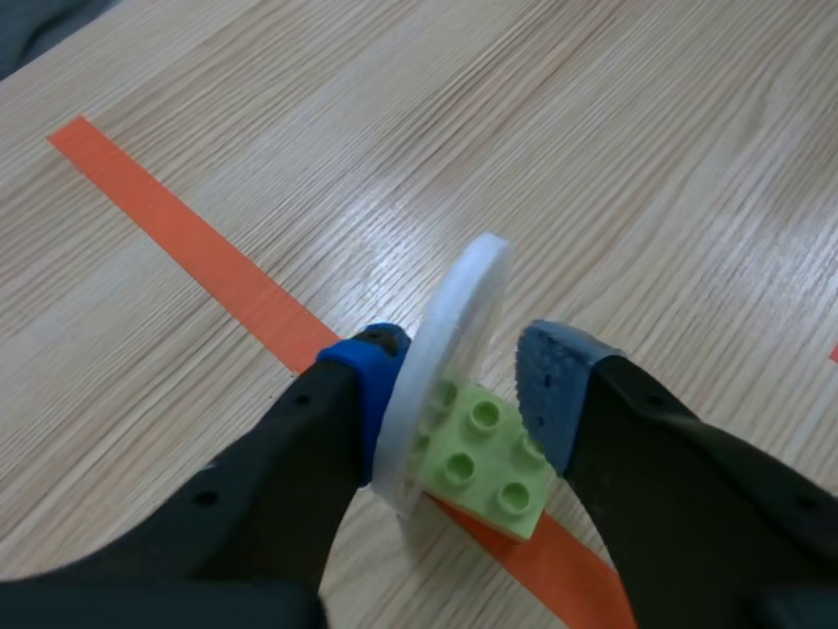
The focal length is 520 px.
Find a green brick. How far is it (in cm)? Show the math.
Location: (489, 460)
Opposite edges: (462, 508), (516, 408)
Span in pixels = sqrt((516 - 462)^2 + (508 - 408)^2) = 114 px
Actual span ≈ 3.0 cm
Depth = focal length * actual span / span in pixels = 520 * 3.0 / 114 = 13.7 cm
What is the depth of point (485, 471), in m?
0.137
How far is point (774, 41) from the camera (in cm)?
22.7
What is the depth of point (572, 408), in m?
0.116
